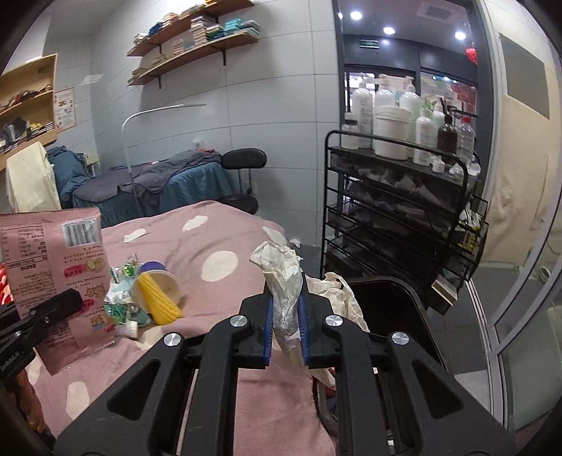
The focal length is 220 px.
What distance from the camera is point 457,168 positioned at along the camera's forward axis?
1.357ft

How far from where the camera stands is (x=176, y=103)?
1336mm

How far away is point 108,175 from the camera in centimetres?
156.1

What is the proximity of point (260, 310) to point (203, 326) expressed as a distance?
0.188m

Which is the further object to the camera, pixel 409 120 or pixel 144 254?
pixel 409 120

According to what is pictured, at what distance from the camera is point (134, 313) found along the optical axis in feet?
0.907

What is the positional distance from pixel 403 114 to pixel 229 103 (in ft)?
3.778

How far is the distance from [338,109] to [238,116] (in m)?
0.643

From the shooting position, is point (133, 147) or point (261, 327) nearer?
point (261, 327)

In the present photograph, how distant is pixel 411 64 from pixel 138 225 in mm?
4618

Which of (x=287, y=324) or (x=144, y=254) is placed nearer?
(x=287, y=324)

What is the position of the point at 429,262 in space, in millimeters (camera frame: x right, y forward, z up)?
(409, 510, -103)

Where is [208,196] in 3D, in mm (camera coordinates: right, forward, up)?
(-445, 1198, 176)

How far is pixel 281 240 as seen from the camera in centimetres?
50.7

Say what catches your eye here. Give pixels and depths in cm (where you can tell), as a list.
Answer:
- blue-covered treatment bed (158, 182): 91.2 cm
- black wire rack (404, 210)
- bin (386, 309): 40.4 cm
- black stool (246, 158): 127.6 cm

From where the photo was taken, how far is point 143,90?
1.346 metres

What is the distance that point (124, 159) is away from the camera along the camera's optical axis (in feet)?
5.993

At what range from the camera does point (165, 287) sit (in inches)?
11.97
